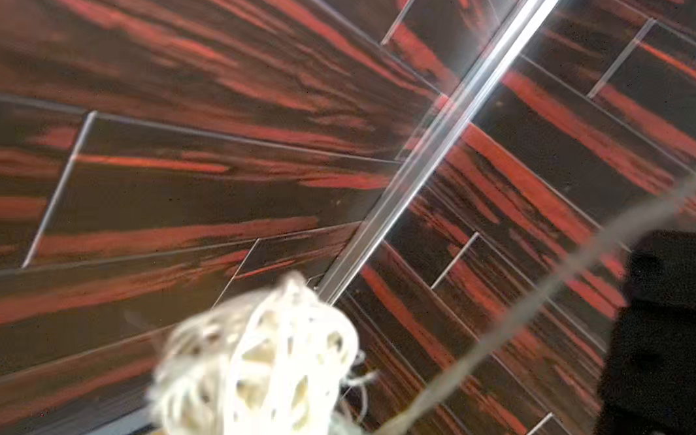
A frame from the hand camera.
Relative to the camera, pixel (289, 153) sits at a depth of 39.5 cm.
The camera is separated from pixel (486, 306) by 66.8 cm.
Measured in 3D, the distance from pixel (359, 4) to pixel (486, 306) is 48.1 cm.
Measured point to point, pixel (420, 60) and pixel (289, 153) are 17.9 cm apart.
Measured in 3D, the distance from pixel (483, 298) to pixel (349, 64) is 43.2 cm.
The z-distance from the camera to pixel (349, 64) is 36.9 cm.
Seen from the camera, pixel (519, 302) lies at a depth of 64.6 cm.
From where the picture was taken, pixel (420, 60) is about 46.5 cm away.
